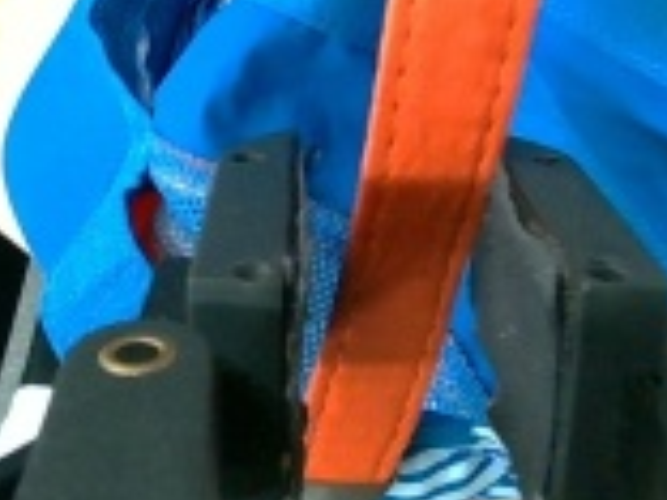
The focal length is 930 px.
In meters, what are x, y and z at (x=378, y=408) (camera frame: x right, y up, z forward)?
(0.005, -0.018, 0.108)

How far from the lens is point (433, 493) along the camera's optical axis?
0.498ft

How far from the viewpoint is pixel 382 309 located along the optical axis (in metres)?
0.098

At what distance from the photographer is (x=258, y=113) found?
0.510 ft

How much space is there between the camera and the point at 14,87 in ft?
1.147

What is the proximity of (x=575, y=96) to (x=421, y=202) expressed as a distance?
0.163 feet

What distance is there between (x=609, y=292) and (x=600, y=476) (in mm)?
18

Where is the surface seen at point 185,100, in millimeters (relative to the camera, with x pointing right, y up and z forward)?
(-26, 26, 159)

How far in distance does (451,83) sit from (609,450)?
34 mm

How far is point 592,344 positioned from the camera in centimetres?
7.3

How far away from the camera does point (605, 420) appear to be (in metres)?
0.077

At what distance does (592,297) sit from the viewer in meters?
0.071

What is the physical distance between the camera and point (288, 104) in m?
0.154

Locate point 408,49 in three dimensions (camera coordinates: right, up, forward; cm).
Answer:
(0.7, 1.8, 8.4)

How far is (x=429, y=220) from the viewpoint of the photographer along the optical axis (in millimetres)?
93

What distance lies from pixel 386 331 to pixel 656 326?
33 millimetres
